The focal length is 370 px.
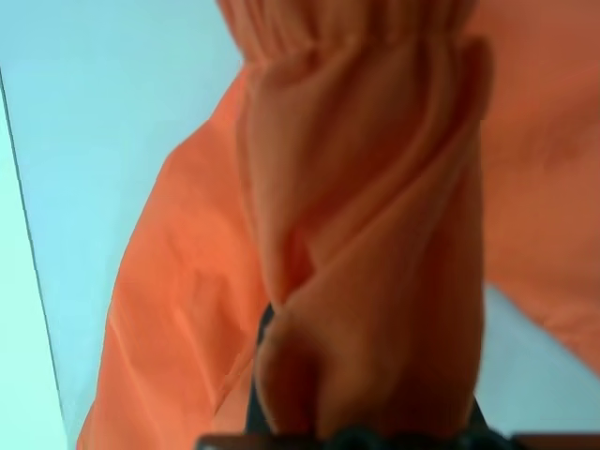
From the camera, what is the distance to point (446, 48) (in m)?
0.111

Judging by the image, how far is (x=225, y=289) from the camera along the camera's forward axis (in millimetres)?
155

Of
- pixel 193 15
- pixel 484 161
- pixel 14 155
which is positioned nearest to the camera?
pixel 484 161

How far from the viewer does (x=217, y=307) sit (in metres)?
0.155

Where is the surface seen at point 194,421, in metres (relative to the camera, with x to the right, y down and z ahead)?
(-0.044, 0.084, 0.157)

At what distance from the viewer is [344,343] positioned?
0.068m

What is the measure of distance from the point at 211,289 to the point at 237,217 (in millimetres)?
33

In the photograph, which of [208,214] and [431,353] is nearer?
[431,353]

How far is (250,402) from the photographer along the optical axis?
0.230 ft

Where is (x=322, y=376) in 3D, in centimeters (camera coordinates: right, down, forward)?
(0.5, 2.8, 6.7)

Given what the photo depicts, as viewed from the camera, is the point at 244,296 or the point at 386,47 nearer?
the point at 386,47

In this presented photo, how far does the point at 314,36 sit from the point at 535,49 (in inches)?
2.72

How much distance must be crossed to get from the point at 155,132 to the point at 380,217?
16.2cm

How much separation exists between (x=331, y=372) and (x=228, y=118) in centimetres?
13.1

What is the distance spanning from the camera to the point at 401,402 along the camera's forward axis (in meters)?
0.067

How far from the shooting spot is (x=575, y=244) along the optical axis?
0.112 meters

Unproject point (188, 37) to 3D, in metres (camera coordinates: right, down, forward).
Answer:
(-0.057, -0.099, 0.194)

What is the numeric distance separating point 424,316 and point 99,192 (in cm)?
20.4

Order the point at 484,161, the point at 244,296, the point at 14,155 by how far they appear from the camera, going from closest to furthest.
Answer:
the point at 484,161 → the point at 244,296 → the point at 14,155

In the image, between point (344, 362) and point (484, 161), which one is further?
point (484, 161)

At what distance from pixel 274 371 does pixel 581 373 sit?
135 mm

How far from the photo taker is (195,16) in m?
0.192

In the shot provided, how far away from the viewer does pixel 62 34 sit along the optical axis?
225 millimetres
